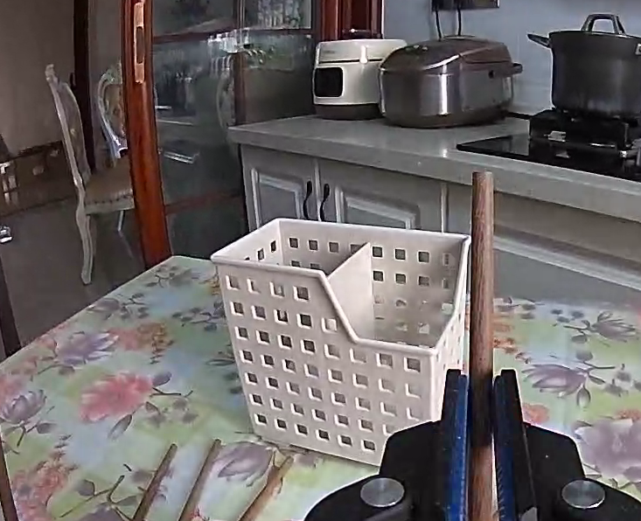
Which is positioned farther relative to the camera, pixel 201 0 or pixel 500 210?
pixel 201 0

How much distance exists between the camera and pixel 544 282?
808mm

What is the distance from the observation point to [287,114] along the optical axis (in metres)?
1.81

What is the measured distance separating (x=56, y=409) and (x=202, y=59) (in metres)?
1.34

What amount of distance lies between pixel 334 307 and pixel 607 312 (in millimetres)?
369

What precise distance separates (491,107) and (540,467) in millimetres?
1278

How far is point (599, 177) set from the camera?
71.0 centimetres

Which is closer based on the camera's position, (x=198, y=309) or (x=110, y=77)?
(x=198, y=309)

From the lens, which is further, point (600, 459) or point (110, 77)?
point (110, 77)

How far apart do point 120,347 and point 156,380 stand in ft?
0.29

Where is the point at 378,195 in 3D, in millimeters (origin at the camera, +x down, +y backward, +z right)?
(-131, -1083, 115)

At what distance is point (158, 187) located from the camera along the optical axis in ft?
5.02

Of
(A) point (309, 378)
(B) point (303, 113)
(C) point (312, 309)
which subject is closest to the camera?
(C) point (312, 309)

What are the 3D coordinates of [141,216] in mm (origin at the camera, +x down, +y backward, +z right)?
(-125, -1535, -536)

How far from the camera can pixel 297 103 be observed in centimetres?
182.6

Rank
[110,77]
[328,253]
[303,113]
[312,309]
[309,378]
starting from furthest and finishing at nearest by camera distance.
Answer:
1. [110,77]
2. [303,113]
3. [328,253]
4. [309,378]
5. [312,309]

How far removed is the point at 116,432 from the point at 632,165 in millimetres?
818

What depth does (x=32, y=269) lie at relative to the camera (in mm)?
3048

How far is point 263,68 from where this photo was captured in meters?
1.71

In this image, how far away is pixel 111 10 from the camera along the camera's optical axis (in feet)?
14.27

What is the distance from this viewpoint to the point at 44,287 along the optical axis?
2.75 metres

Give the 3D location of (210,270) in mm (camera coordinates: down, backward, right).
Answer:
(14, -735, -153)

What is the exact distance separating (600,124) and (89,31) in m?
5.44
